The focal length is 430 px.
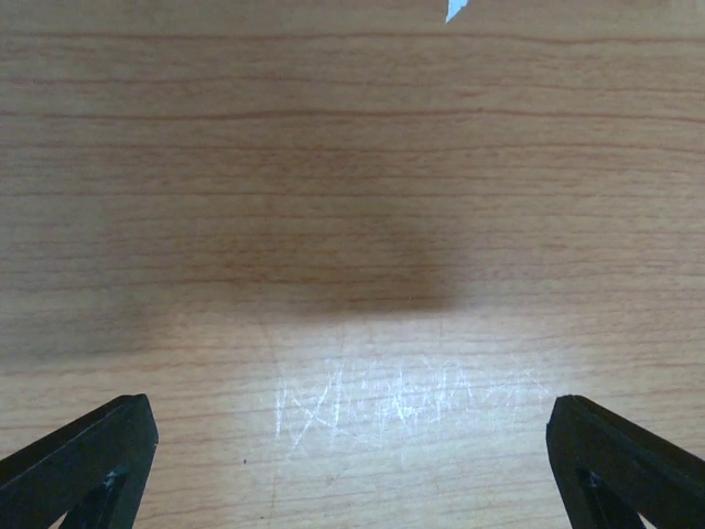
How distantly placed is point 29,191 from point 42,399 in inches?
2.17

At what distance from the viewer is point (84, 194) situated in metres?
0.104

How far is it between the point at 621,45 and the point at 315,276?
0.329ft

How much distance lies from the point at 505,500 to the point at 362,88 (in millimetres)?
134

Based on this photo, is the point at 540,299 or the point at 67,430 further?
the point at 540,299

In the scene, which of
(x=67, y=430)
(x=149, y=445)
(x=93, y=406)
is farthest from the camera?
(x=93, y=406)

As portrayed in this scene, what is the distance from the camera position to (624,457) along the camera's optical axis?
0.070m

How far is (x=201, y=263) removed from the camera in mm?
111

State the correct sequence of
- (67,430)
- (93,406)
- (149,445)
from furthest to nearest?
(93,406), (149,445), (67,430)

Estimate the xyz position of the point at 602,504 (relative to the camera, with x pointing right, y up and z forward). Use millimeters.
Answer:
(47, -44, 79)

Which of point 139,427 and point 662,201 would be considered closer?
point 139,427

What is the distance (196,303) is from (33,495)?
57mm

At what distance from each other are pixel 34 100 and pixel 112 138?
0.059 feet

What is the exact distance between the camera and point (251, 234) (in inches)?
4.36

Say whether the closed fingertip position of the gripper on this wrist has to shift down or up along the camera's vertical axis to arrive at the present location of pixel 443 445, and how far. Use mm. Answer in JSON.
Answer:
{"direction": "down", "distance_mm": 21}

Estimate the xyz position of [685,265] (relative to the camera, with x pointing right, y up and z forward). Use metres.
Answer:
(0.102, 0.001, 0.128)

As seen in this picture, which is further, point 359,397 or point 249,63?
point 359,397

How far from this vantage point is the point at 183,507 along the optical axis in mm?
126

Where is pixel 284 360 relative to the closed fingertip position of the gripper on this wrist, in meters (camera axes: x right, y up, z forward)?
(-0.018, 0.008, 0.025)

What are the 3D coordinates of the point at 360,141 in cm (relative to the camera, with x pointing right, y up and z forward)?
(0.3, 3.2, 10.9)

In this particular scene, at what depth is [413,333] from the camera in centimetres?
12.3

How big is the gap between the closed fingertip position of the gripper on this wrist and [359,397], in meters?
0.030

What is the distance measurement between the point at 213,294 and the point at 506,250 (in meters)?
0.081

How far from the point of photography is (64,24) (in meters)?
0.095

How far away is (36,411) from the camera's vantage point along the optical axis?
0.375ft

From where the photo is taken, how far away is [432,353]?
125mm

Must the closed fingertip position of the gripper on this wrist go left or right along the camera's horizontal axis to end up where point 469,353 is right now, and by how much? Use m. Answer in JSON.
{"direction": "right", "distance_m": 0.035}
